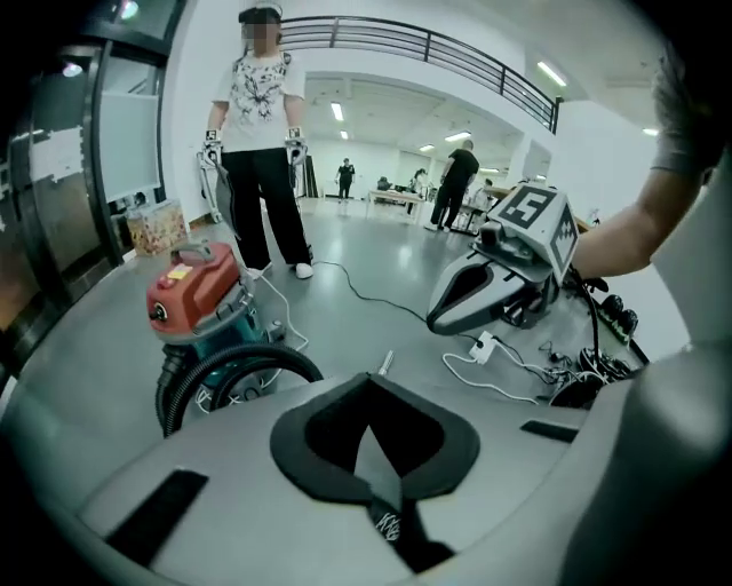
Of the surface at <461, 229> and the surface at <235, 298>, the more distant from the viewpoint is the surface at <461, 229>.
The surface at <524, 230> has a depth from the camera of 0.128 m.
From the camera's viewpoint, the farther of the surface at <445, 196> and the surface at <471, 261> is the surface at <445, 196>.
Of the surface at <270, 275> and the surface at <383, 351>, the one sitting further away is the surface at <270, 275>.
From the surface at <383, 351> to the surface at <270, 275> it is 0.910 m.
